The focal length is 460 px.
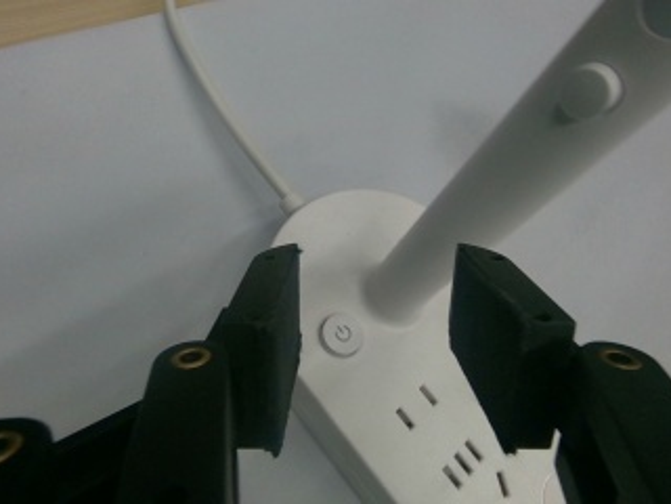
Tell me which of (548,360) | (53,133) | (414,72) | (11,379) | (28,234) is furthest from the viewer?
(414,72)

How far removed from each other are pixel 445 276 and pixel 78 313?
134 mm

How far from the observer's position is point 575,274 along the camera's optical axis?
255 mm

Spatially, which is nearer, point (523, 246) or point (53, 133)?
point (53, 133)

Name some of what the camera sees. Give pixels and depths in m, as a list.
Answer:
- power button (342, 339): 0.162 m
- stem (487, 177): 0.108 m

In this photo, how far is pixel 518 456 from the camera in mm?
162

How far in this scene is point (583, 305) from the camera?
0.246 m

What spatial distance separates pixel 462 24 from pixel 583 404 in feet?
1.131

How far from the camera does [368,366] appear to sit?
0.531 feet

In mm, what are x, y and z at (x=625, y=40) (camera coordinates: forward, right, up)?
(77, 50, 36)

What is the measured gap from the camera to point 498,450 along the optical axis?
6.34 inches

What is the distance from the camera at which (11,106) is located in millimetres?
200

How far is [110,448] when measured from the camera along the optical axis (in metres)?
0.064

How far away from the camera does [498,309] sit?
3.21 inches

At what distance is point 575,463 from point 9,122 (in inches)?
9.30

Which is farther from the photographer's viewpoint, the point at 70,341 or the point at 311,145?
the point at 311,145

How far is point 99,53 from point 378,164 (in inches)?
6.06

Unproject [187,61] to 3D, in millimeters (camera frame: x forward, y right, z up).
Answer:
(238, -78, 100)
